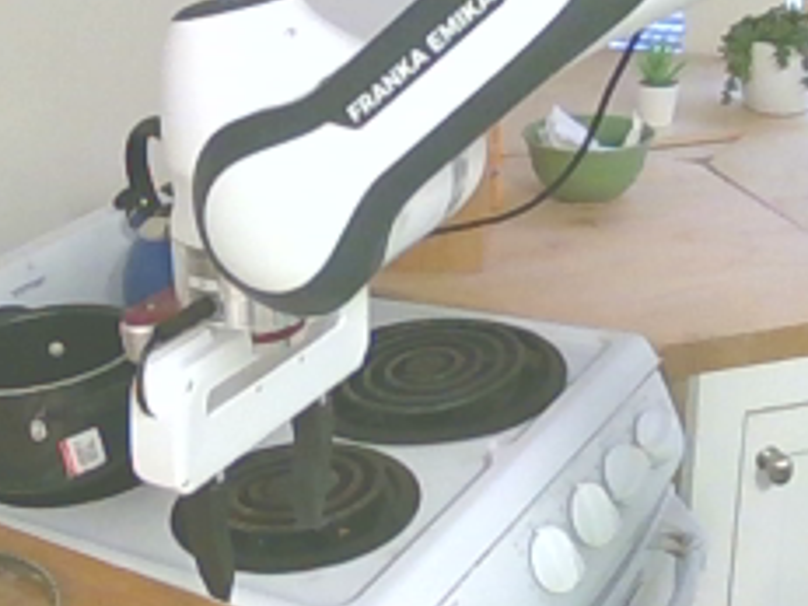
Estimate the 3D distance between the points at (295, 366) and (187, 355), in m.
0.094
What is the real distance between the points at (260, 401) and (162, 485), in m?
0.083
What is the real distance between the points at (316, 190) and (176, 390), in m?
0.172
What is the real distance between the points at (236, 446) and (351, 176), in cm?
23.3
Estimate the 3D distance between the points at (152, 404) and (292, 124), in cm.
19.7
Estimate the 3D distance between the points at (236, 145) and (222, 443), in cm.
20.8
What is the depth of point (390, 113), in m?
0.603
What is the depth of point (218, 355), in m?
0.772
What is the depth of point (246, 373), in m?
0.801
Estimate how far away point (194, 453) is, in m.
0.768
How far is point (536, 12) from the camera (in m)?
0.569
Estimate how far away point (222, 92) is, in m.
0.728
